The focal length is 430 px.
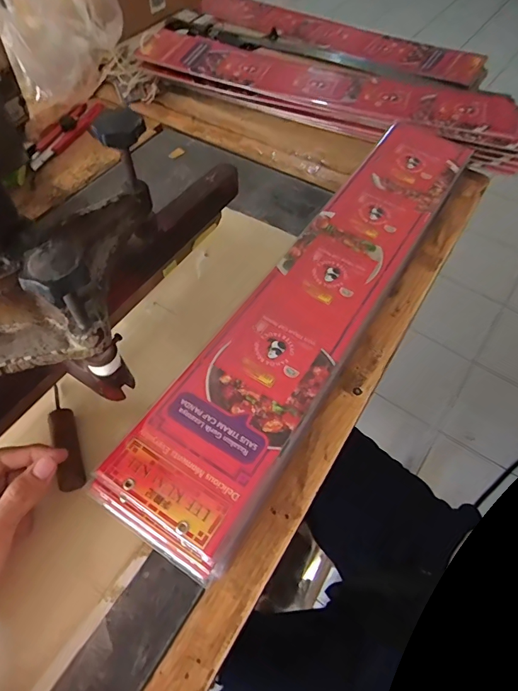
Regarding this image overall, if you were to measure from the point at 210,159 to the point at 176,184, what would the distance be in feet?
0.215

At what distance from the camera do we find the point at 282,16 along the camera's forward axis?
832 millimetres

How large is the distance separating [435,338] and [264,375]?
1341mm

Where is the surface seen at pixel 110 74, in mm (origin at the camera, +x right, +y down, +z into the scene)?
(-237, -434, 695)

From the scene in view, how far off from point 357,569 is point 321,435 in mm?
307

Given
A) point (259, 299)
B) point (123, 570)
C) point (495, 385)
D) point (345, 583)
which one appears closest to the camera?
point (123, 570)

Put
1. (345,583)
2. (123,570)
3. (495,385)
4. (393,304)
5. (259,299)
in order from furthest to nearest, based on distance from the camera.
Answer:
1. (495,385)
2. (345,583)
3. (393,304)
4. (259,299)
5. (123,570)

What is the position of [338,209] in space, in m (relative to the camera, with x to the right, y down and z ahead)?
(0.090, -0.154, 0.492)

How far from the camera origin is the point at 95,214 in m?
0.319

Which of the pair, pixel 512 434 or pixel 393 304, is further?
pixel 512 434

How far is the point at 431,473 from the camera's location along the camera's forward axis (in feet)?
4.714

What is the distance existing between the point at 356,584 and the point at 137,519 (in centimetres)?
40.8

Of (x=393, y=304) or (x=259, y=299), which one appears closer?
(x=259, y=299)

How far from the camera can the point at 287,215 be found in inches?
21.00

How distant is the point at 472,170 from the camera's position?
0.609 meters

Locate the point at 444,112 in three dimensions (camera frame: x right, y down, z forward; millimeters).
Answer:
(265, -333, 621)

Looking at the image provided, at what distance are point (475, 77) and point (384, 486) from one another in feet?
2.362

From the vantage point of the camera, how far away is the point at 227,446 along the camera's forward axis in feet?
1.104

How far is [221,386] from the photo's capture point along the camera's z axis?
0.365 m

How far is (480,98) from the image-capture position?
0.652 metres

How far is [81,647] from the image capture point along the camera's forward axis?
0.964ft

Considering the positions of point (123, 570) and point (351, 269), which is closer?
point (123, 570)

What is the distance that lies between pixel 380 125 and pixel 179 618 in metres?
0.637
